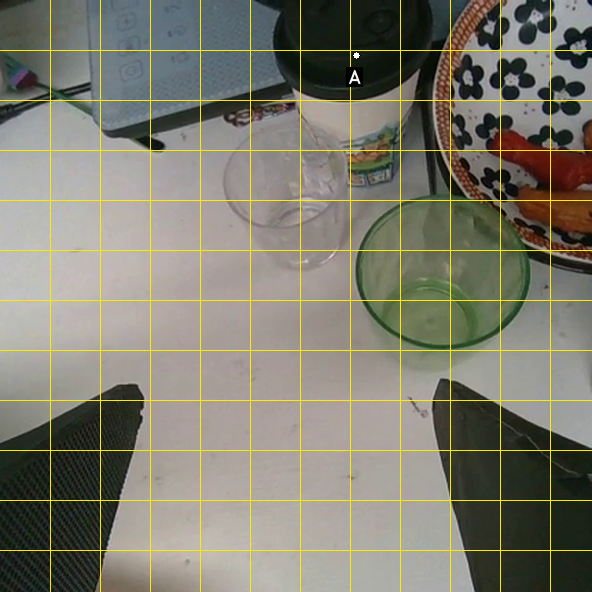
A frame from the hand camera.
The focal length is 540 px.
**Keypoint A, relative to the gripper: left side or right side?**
Right

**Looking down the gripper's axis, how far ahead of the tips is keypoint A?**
Approximately 8.0 inches

